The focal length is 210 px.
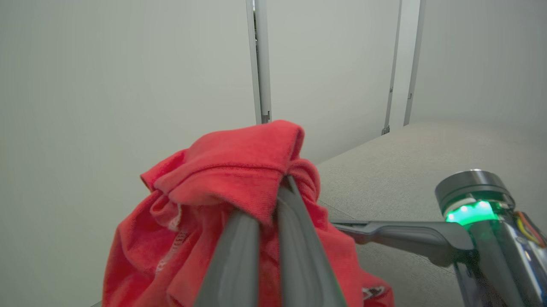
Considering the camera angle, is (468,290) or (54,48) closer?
(468,290)

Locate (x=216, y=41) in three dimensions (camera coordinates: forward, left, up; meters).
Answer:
(0.620, 0.171, 0.315)

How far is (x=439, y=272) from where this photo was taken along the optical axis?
1.085ft

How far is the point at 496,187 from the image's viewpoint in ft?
0.402

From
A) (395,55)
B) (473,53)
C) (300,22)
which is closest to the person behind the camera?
(300,22)

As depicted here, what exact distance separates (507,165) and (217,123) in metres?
0.882

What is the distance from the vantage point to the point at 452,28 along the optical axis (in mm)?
1100

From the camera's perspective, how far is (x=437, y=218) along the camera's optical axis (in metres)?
0.402

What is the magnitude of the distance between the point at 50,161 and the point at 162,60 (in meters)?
0.347

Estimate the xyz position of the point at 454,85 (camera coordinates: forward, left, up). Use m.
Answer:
(1.161, -1.035, 0.354)

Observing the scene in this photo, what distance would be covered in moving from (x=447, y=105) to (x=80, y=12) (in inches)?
65.12

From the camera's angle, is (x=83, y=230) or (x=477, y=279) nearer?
(x=477, y=279)

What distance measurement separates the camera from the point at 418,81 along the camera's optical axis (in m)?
1.315

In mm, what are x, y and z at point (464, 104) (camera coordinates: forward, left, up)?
(1142, -1079, 240)

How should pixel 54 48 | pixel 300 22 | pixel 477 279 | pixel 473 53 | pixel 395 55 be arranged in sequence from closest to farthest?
pixel 477 279
pixel 54 48
pixel 300 22
pixel 473 53
pixel 395 55

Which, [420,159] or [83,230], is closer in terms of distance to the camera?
[83,230]

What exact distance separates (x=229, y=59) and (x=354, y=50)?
0.715 metres

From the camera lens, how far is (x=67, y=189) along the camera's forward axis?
47.0 centimetres

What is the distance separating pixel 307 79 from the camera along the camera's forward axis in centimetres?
90.2

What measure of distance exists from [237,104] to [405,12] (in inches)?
50.38

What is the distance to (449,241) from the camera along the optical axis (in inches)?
4.10

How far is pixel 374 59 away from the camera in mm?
1212

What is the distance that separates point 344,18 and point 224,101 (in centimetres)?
71.2
